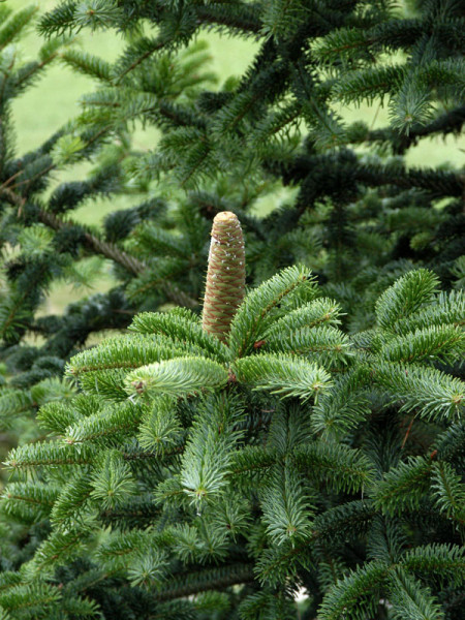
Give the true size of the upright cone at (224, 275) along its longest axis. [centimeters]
14.5 cm
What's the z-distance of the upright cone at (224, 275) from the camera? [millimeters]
1136 mm
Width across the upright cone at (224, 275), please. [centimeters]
4.2 cm
